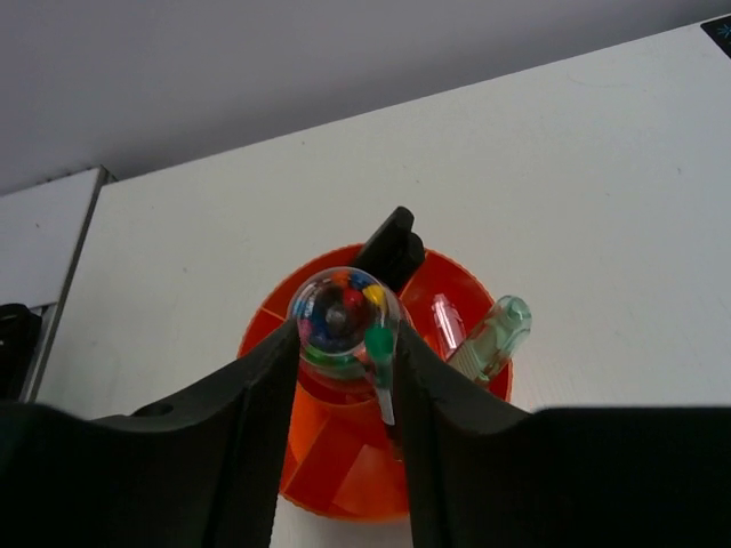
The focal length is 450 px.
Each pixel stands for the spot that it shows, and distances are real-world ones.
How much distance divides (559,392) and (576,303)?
0.222ft

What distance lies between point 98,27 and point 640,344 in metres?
0.534

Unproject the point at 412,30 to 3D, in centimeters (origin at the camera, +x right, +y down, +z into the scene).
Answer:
(4.8, -25.4, 45.0)

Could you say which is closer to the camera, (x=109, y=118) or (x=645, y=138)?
(x=645, y=138)

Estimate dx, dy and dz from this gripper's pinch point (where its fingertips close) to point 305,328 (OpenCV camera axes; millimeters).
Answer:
(-17, 2, 26)

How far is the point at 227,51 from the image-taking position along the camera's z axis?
17.76 inches

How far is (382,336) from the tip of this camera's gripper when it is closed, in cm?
2.1

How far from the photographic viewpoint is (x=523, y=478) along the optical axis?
1.62 inches

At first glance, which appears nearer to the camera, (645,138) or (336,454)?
(336,454)

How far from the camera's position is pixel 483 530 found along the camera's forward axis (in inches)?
2.13

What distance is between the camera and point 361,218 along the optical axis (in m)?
0.408

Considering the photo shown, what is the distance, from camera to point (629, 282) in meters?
0.315

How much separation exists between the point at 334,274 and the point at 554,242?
0.231 meters

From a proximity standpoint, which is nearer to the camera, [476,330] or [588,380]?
[476,330]

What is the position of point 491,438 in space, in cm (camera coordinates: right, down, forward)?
(1.2, 1.5, 4.2)

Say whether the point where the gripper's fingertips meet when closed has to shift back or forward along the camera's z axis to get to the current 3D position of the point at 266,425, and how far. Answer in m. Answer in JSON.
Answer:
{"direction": "back", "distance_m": 0.047}

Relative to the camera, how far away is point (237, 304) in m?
0.394

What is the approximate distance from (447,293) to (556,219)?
15.4cm

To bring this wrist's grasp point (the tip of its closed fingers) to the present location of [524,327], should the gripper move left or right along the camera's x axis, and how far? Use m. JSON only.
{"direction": "right", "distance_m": 0.077}

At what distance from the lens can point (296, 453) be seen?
252 millimetres

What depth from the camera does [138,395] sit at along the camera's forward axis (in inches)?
14.61

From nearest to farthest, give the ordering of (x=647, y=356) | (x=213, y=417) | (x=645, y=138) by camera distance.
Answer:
1. (x=213, y=417)
2. (x=647, y=356)
3. (x=645, y=138)

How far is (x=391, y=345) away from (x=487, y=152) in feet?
0.989

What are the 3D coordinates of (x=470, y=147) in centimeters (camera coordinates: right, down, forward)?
(9.8, -12.5, 42.0)

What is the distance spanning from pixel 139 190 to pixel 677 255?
53.5 cm

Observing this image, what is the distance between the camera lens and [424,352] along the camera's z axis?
0.373 ft

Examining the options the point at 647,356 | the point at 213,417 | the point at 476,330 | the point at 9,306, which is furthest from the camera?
the point at 9,306
